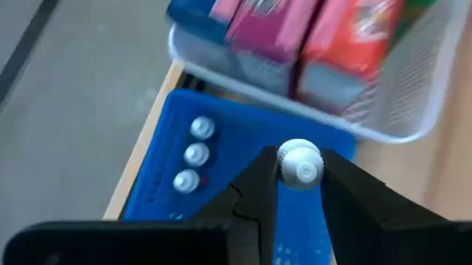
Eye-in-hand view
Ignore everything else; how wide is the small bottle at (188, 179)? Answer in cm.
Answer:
2.1 cm
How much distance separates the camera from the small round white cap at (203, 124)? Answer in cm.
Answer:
23.8 cm
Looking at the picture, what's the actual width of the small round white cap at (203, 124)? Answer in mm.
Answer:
19 mm
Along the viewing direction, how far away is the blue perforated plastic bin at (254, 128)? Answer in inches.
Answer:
10.3 in
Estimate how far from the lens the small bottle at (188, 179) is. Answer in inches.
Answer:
9.1 in
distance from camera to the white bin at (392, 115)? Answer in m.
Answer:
0.251 m
